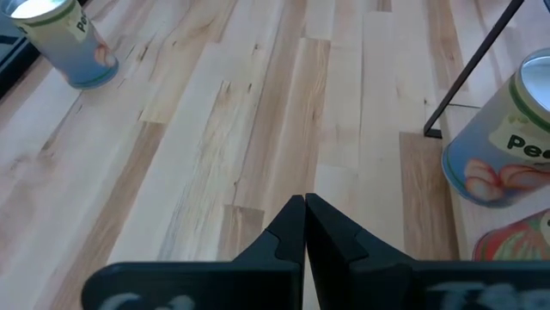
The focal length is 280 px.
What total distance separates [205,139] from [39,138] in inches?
7.60

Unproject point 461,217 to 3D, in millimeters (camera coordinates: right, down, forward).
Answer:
(148, 48, 223)

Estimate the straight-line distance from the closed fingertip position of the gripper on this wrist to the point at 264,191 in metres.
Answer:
0.172

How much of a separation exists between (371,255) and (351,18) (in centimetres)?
43.3

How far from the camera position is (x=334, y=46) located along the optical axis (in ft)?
1.265

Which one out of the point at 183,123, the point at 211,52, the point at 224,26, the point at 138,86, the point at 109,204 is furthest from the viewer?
the point at 224,26

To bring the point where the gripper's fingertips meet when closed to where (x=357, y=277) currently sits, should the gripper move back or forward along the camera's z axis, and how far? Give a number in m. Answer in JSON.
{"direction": "back", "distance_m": 0.055}

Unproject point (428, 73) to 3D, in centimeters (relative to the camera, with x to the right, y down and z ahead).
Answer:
(19.4, -10.8, 35.7)

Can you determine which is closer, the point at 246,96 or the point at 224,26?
the point at 246,96

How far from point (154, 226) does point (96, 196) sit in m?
0.073

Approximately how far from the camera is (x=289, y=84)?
351 mm

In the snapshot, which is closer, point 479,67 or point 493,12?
point 479,67

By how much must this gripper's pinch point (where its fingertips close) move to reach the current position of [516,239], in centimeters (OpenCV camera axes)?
(14.1, 3.3, 6.4)

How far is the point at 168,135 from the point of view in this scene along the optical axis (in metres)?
0.316

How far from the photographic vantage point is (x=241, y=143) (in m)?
0.309

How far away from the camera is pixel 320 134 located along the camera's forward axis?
312mm

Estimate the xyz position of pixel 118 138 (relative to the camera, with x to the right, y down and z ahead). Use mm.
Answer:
(-181, -22, 314)

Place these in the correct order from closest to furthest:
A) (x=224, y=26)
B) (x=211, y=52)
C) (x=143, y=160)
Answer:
1. (x=143, y=160)
2. (x=211, y=52)
3. (x=224, y=26)

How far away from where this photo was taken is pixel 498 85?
0.345m

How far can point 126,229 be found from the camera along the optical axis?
10.29 inches

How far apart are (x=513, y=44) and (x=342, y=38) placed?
235mm

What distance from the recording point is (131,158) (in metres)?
0.301

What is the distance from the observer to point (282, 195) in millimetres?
277

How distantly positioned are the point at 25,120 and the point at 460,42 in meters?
0.571

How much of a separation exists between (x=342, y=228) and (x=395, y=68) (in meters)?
0.345

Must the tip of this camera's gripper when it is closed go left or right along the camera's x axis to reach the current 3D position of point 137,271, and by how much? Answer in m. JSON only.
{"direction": "left", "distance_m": 0.028}

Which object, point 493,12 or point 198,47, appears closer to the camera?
point 198,47
